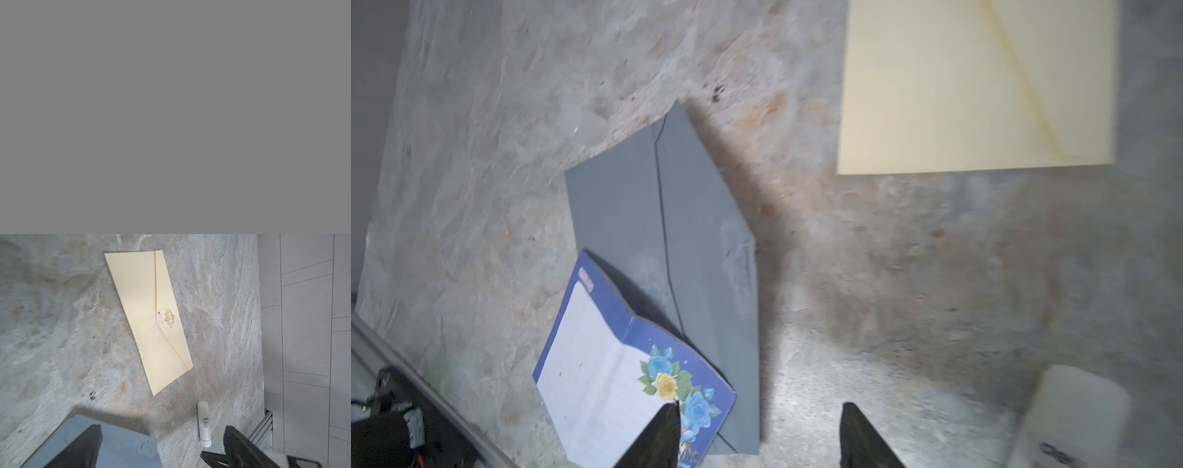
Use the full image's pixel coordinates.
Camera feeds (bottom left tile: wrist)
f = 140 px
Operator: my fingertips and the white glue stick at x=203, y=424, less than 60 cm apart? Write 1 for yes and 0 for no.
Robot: 1
